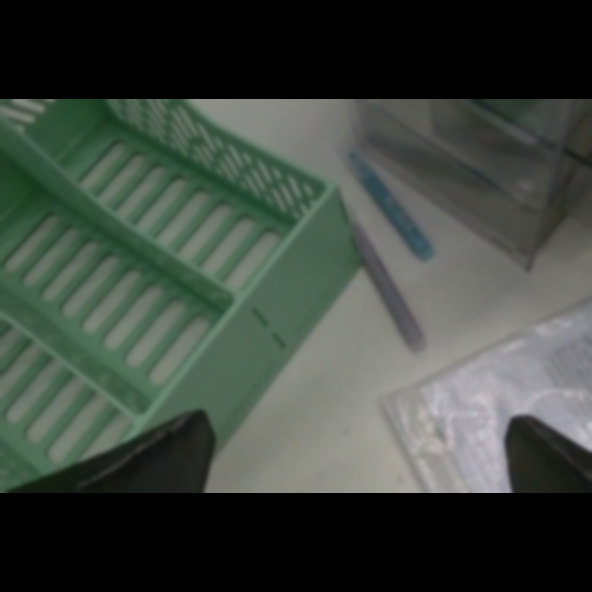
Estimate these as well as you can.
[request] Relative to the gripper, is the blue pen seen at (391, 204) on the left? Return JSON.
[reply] {"answer": false}
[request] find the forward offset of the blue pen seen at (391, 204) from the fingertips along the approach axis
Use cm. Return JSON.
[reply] {"answer_cm": 24.9}
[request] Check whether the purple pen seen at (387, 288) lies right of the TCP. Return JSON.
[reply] {"answer": true}
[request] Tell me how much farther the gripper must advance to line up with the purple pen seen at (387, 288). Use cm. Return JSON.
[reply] {"answer_cm": 18.7}
